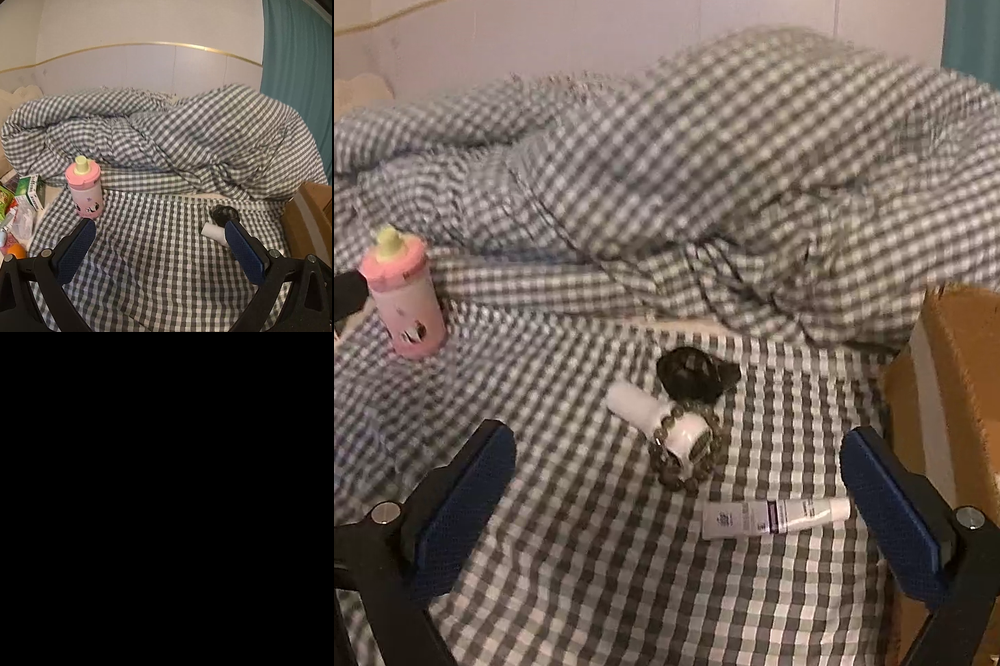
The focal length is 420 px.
From this vantage point, how far off is the surface at (850, 548)? Round it. Reply in plain English.

About 0.27 m from the camera.

Farther one, the white tube at (775, 517) or the pink bottle at (405, 301)? Reply in plain English.

The pink bottle.

What depth does the camera see the white cylinder at (631, 403) at? Round it. Reply in plain English.

Maybe 0.37 m.

